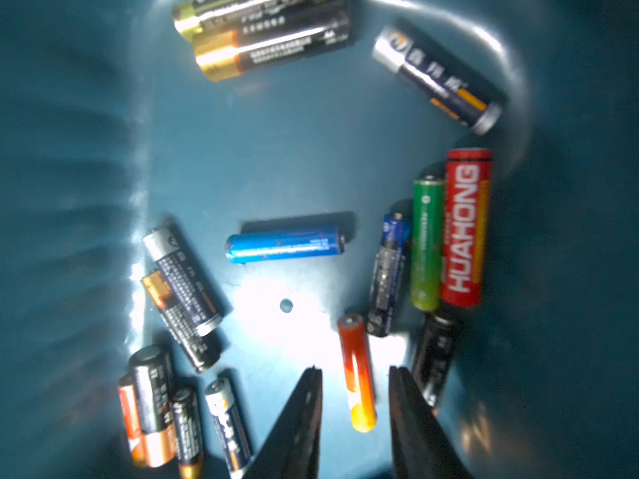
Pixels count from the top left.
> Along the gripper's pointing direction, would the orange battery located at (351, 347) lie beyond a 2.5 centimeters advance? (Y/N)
N
